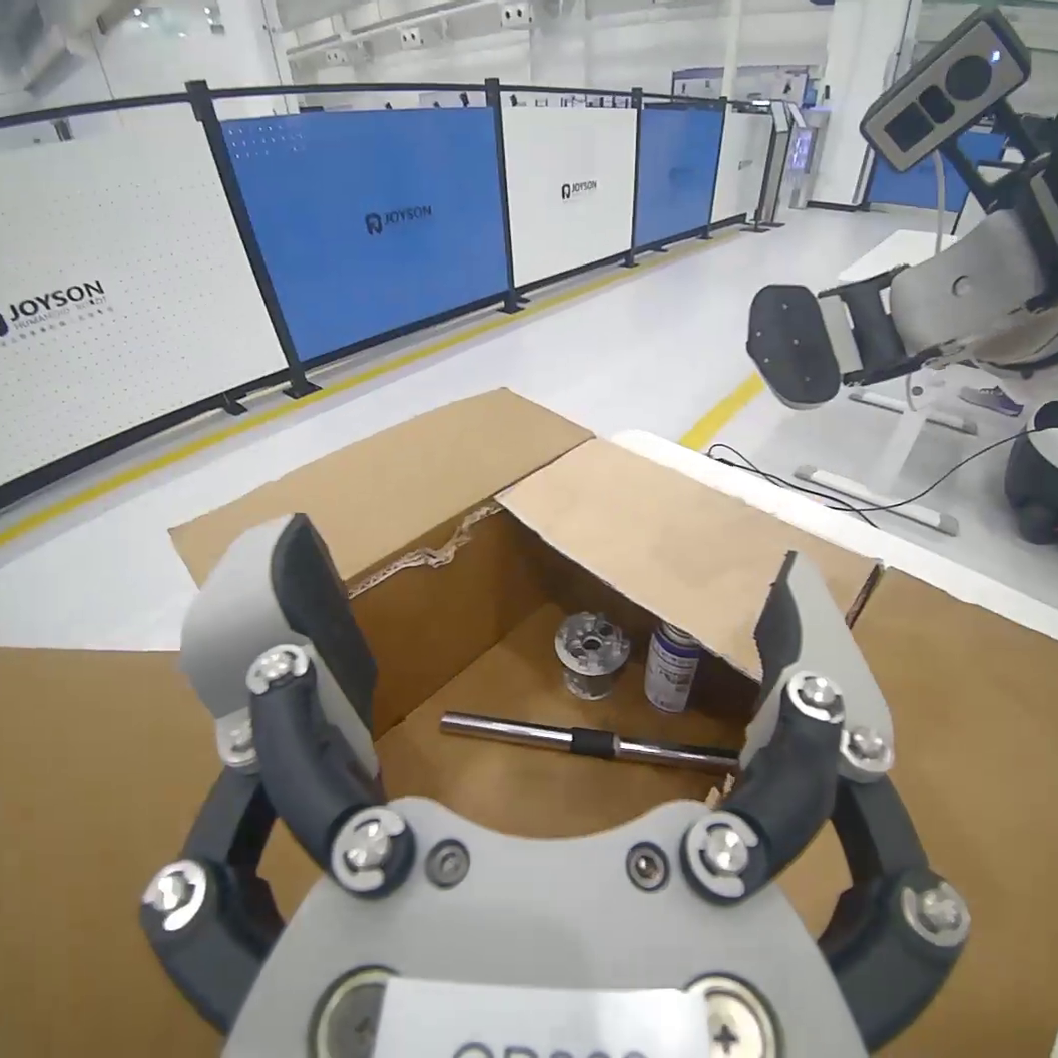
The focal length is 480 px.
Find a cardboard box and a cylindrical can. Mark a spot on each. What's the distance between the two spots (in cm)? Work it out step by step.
Cardboard box: pixel (481, 519), depth ≈ 36.4 cm
Cylindrical can: pixel (673, 651), depth ≈ 33.5 cm
Difference across the image ≈ 16.7 cm
Depth difference = 36.4 - 33.5 = 2.9 cm
Total distance = √(difference across the image² + depth difference²) = √(16.7² + 2.9²) = 16.9 cm
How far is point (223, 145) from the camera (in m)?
1.68
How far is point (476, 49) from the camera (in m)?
6.24
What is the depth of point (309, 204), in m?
2.00
